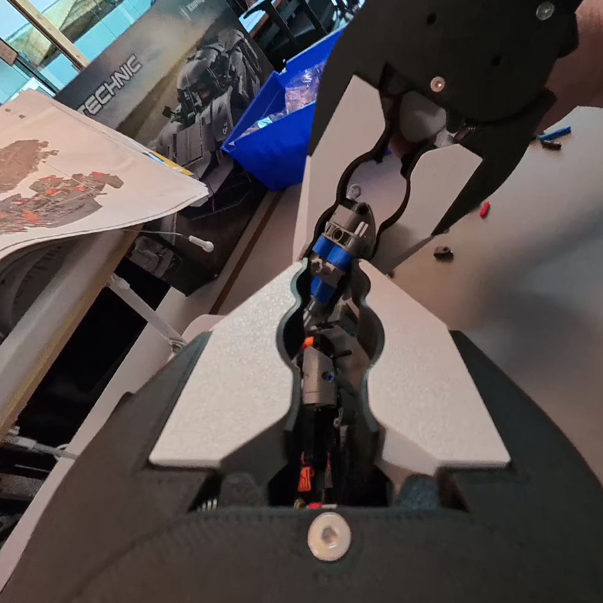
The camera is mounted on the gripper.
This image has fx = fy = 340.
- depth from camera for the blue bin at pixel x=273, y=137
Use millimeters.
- approximately 467 millimeters
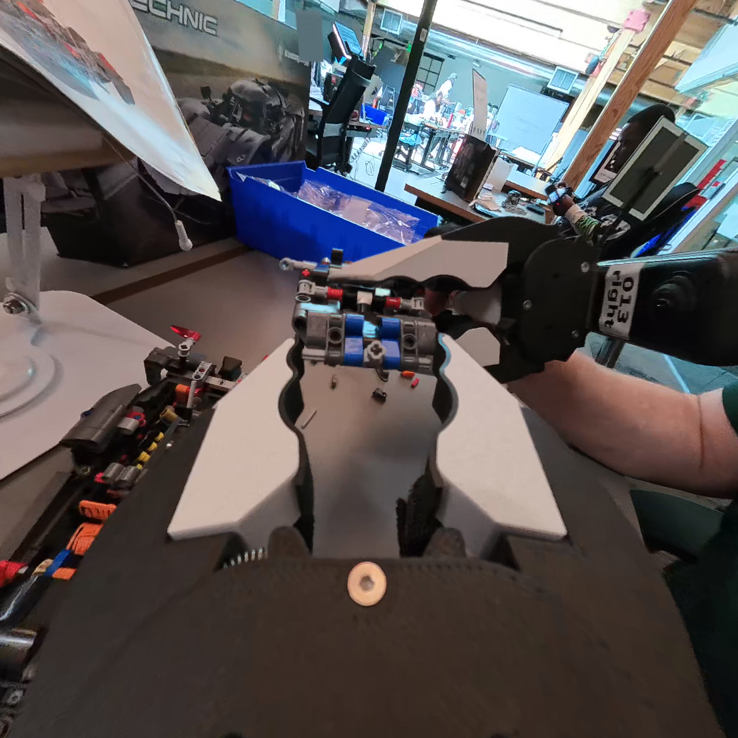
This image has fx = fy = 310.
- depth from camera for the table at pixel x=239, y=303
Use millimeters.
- approximately 385 millimeters
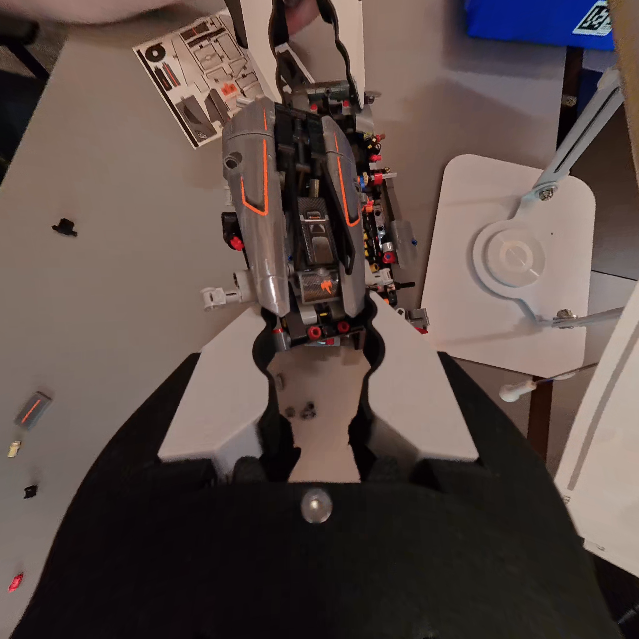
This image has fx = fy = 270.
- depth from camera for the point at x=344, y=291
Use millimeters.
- approximately 121 millimeters
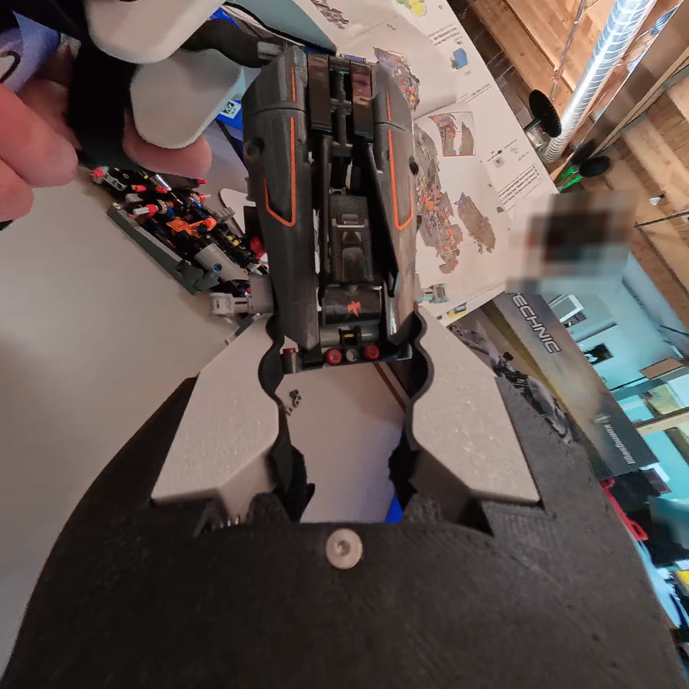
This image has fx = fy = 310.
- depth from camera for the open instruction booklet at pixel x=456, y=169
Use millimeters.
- approximately 399 millimeters
